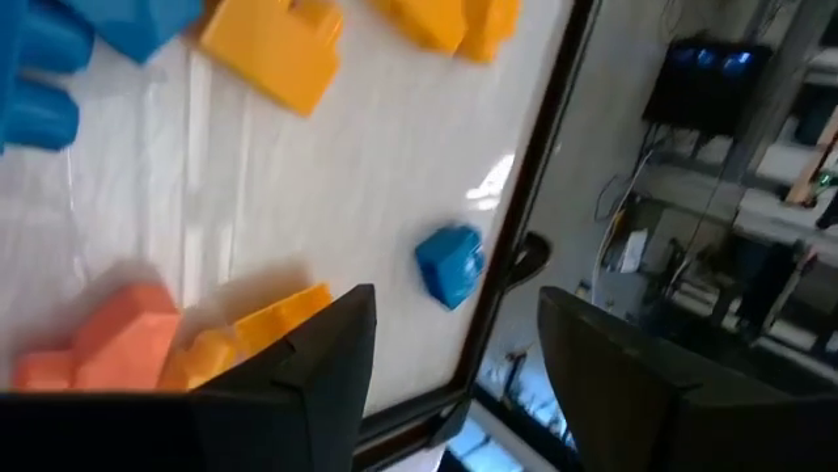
Prompt: Exceeds 1.4 in in width: the lone blue block located at <448, 266>?
Response: Yes.

